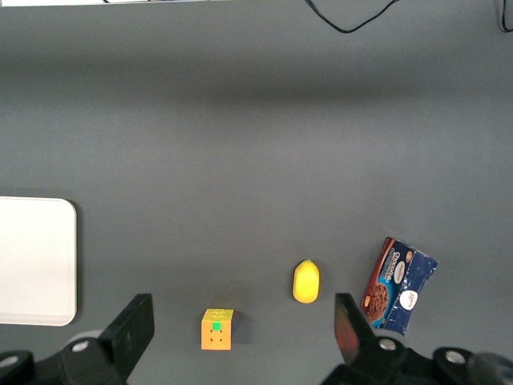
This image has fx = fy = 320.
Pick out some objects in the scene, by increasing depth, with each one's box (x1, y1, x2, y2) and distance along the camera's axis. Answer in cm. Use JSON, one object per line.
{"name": "yellow toy block", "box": [201, 309, 234, 350], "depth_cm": 57.5}
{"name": "yellow oval object", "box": [293, 260, 320, 303], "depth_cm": 57.6}

